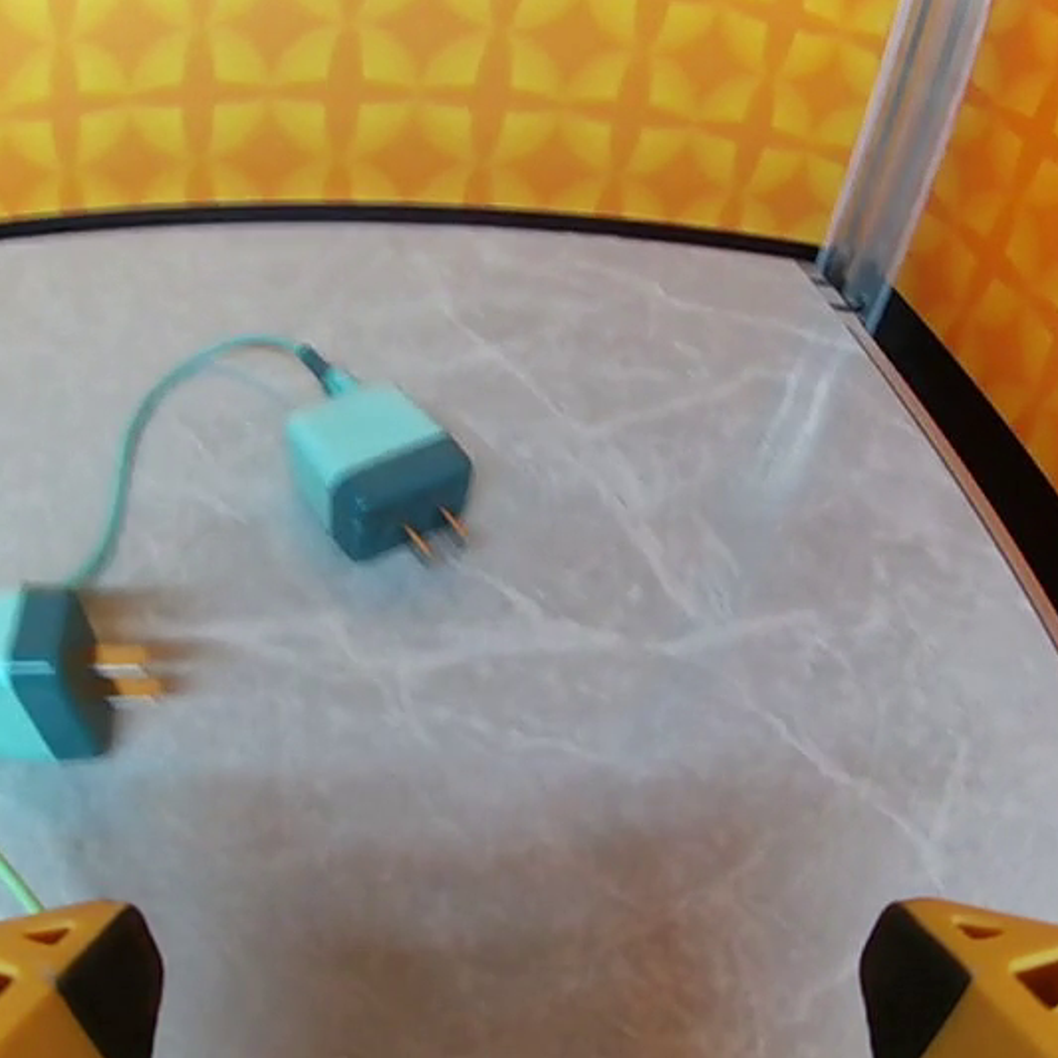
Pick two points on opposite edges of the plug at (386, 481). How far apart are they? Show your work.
Real span ≈ 4.8 cm
Edges: (309, 405), (436, 531)
Apparent span = sqrt((436 - 309)^2 + (531 - 405)^2) = 179 px
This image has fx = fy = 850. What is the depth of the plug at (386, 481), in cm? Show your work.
Depth = focal length * real span / apparent span = 850 * 4.8 / 179 = 22.8 cm
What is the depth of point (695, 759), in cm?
19.5
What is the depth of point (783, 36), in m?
0.368
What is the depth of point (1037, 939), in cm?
7.2
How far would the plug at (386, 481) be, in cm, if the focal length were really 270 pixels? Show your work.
Depth = focal length * real span / apparent span = 270 * 4.8 / 179 = 7.2 cm
